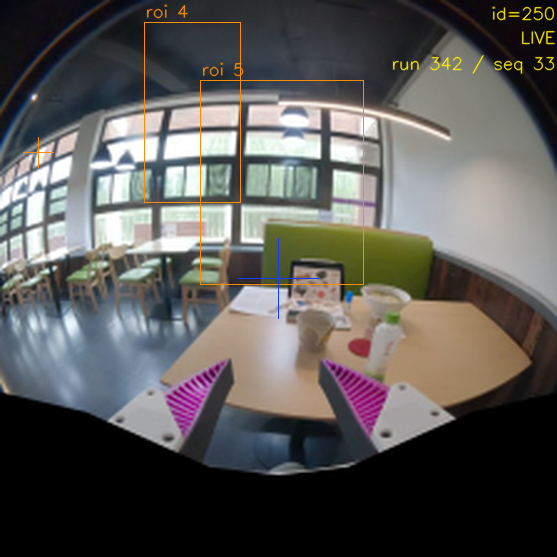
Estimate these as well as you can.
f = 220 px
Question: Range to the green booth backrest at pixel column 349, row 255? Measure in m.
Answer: 1.48 m

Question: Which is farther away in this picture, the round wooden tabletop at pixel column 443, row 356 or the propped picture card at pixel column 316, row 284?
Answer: the propped picture card

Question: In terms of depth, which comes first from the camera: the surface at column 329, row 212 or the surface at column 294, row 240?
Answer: the surface at column 294, row 240

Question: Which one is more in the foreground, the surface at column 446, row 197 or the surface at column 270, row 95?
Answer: the surface at column 446, row 197

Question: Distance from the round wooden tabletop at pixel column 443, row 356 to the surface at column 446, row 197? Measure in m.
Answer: 1.68 m

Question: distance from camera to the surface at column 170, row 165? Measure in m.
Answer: 2.90 m

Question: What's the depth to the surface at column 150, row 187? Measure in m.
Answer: 2.92 m

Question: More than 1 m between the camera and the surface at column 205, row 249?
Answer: yes

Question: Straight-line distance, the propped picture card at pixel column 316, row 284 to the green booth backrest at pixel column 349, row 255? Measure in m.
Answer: 0.64 m

